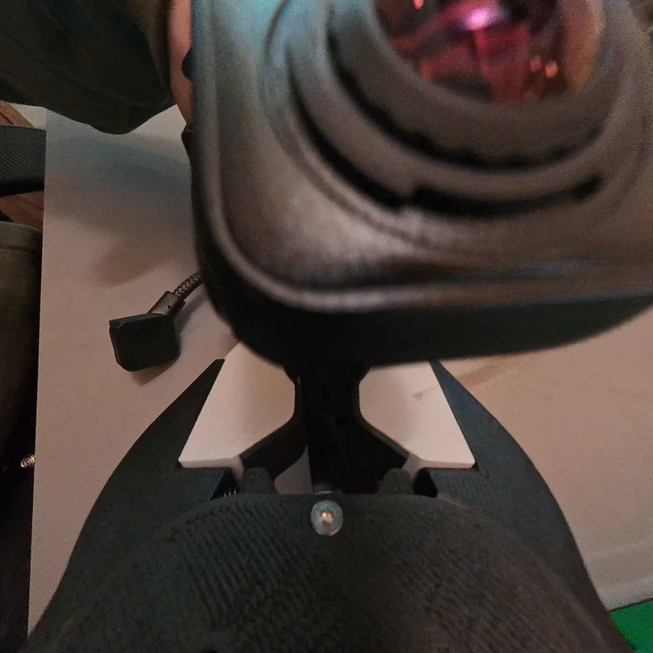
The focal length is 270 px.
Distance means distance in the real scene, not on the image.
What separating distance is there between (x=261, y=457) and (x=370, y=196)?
2.43 inches

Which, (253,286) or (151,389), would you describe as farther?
(151,389)

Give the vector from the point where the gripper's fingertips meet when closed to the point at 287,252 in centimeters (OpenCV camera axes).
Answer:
(-0.4, 0.0, -11.5)

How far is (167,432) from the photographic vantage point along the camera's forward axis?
0.226 feet

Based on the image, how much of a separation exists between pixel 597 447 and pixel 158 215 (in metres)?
0.361

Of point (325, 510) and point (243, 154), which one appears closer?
point (243, 154)

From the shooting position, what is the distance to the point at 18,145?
0.923 feet

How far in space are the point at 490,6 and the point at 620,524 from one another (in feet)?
0.801

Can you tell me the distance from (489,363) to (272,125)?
0.200 metres

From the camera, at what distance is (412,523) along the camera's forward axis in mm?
49

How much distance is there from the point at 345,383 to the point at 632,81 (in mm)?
135

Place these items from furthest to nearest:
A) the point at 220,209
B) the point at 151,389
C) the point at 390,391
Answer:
1. the point at 151,389
2. the point at 390,391
3. the point at 220,209

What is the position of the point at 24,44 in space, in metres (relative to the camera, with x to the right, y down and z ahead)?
(-0.133, -0.125, 0.121)

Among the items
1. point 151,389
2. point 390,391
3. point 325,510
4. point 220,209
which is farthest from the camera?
point 151,389

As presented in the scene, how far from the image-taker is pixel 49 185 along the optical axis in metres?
0.253

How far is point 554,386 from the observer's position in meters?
0.180

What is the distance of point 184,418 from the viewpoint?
73mm

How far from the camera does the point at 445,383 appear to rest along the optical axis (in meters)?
0.084

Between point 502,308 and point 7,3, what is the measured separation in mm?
205

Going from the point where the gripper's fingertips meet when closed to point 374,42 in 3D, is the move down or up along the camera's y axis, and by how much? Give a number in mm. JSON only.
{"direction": "up", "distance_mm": 24}

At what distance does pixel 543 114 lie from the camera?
0.030 m

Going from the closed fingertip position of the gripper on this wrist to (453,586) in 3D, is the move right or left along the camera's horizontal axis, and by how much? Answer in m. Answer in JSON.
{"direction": "right", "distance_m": 0.019}

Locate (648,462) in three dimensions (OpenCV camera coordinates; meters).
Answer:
(0.193, 0.082, 0.164)

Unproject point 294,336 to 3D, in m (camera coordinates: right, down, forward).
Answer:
(-0.004, 0.001, 0.034)

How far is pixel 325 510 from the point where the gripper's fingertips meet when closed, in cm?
10.2

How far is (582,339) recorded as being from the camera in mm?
188
